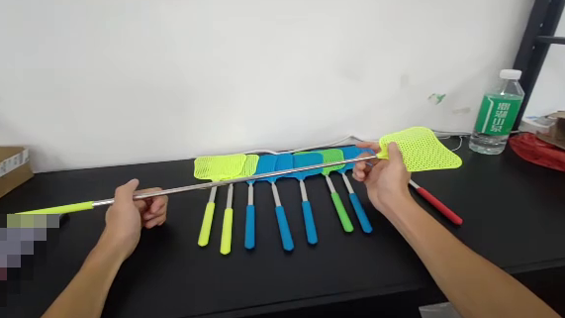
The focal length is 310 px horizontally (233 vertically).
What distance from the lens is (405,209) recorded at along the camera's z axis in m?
0.434

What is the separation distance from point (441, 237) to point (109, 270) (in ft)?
1.239

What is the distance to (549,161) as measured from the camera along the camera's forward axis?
0.619 m

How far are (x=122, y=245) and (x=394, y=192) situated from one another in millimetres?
351

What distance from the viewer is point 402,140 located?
0.507 m

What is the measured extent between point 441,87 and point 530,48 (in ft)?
0.654

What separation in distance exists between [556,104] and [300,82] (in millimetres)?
768

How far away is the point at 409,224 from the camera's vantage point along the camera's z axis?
42.1 cm

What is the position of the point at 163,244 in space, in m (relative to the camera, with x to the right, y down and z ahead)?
(-0.160, 0.147, 0.466)

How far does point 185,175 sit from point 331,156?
0.964 feet

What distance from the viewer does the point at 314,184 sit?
1.921 feet

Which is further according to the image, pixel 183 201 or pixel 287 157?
pixel 287 157

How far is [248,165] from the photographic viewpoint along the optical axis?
651 millimetres

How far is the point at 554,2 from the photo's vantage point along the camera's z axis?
537mm

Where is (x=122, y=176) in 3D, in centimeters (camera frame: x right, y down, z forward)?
(-32.2, 4.0, 65.6)

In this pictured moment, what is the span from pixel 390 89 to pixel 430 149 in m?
0.252

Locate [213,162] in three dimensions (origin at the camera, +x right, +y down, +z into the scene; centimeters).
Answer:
(-14.4, 0.5, 67.1)

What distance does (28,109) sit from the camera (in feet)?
1.925

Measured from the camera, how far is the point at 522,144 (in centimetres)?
65.0
